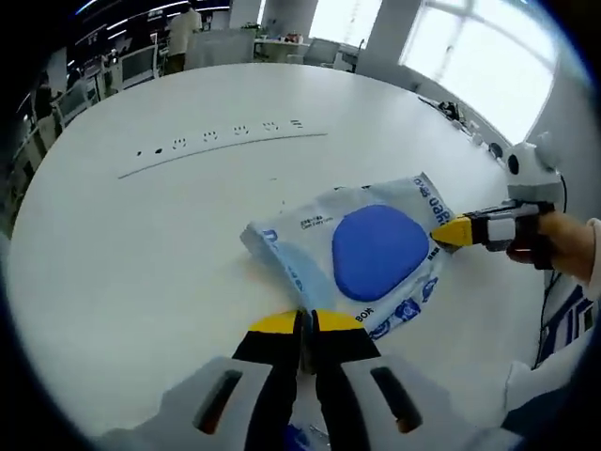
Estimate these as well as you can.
The camera's distance to the spot at [294, 132] comes out to 25.8cm.
Of the pair the spot at [243, 104] and the spot at [399, 327], the one farther out is the spot at [243, 104].
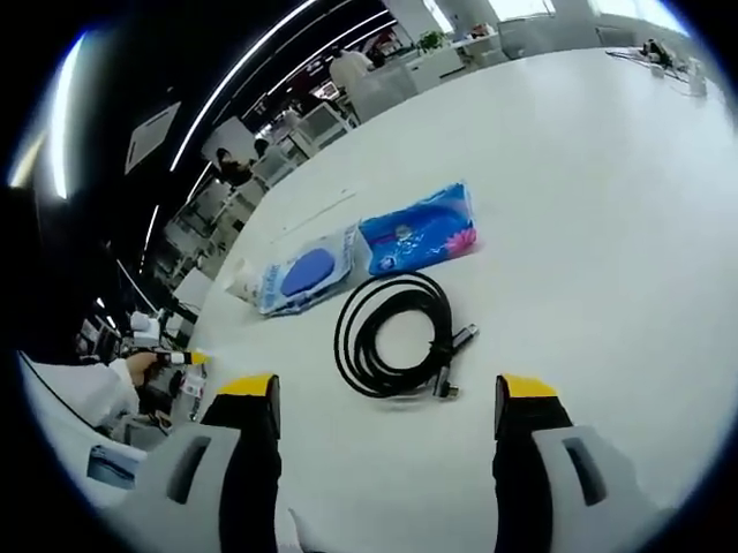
The camera's distance to the spot at [281, 250] comes out to 51.7cm.
Of the pair the spot at [580, 317] and the spot at [359, 430], the one farther out is the spot at [359, 430].
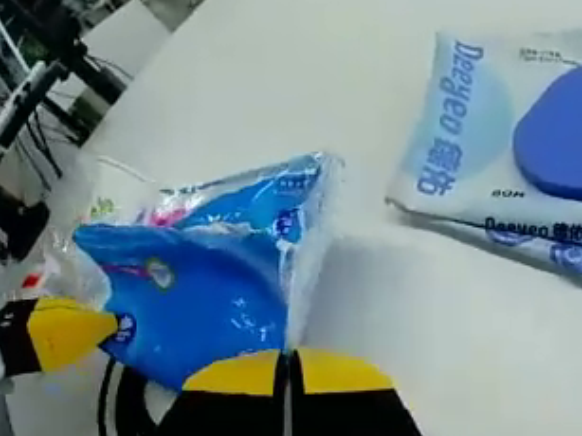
The camera's distance to the spot at [440, 145] comes out to 17.6cm.
Of the pair the spot at [433, 408] and the spot at [88, 71], the one farther out is the spot at [88, 71].
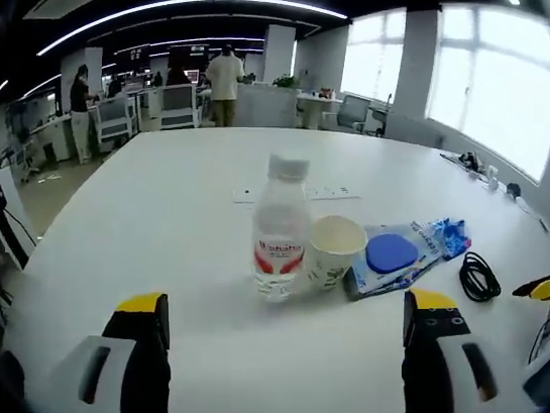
The camera's distance to the spot at [418, 237] comes out to 32.8cm.
Of the pair the spot at [177, 248] and the spot at [293, 325], the one farther out is the spot at [177, 248].
